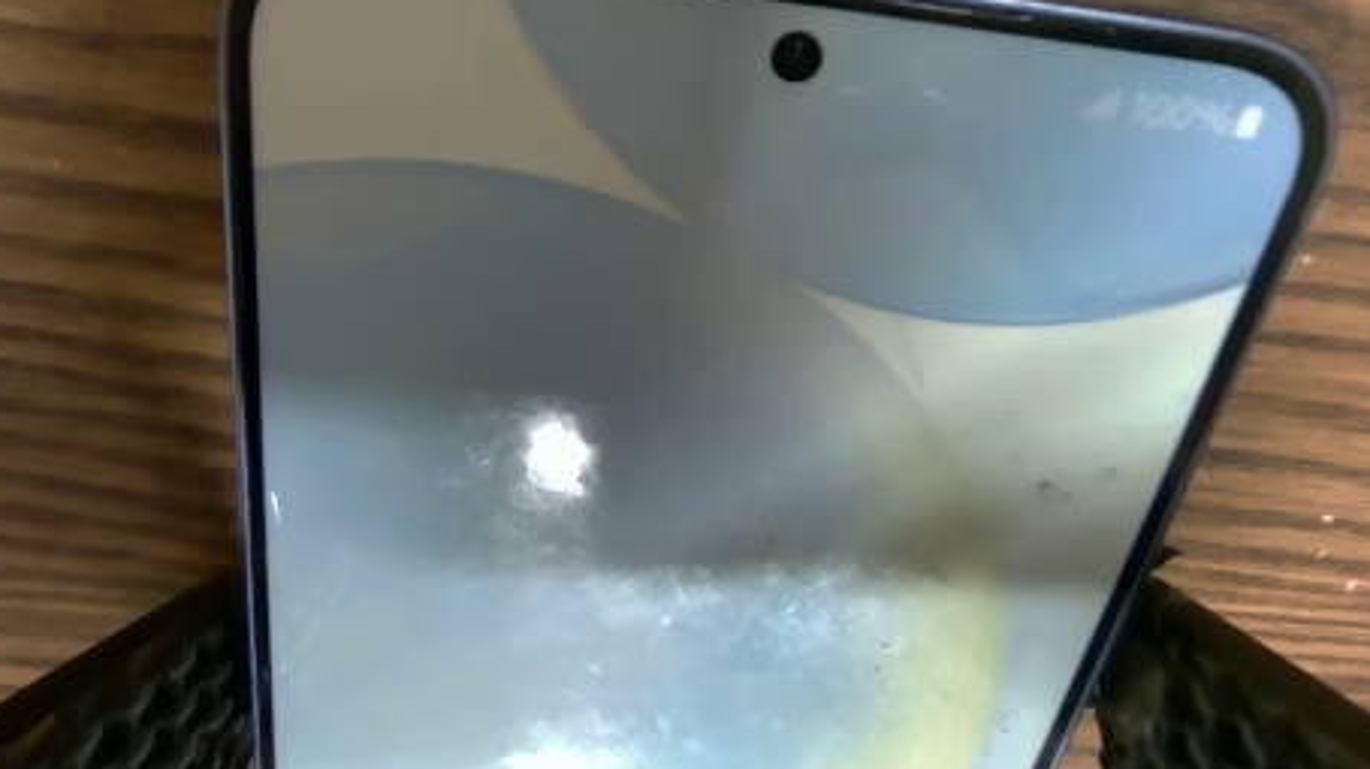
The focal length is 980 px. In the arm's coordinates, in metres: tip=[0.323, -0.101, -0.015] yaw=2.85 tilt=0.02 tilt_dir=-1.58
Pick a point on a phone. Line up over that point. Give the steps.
Phone: at (758, 260)
Where the gripper would land: (626, 635)
Offset right in the picture ≈ 0.010 m
Offset up in the picture ≈ 0.044 m
Picture right, in the arm's axes = (cos(yaw), sin(yaw)) = (cos(2.85), sin(2.85)) = (-0.958, 0.287)
Picture up, in the arm's axes = (-sin(yaw), cos(yaw)) = (-0.287, -0.958)
Move = offset right × picture right + offset up × picture up = 0.010 × (-0.958, 0.287) + 0.044 × (-0.287, -0.958) = (-0.022, -0.039) m
Target = tip + move = (0.323, -0.101) + (-0.022, -0.039) = (0.301, -0.140) m
Length of the move = √((-0.022)² + (-0.039)²) = 0.045 m
Lined up to begin with (within 0.02 m)? 0.045 ≥ 0.02, so no
